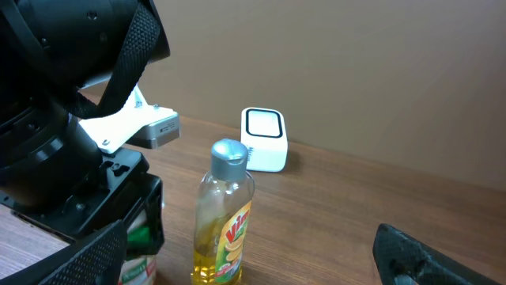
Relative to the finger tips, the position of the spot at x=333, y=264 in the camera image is lower.
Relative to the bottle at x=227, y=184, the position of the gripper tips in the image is lower.
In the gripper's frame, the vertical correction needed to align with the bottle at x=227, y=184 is 1.9 inches down.
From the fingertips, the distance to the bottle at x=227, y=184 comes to 4.6 inches.
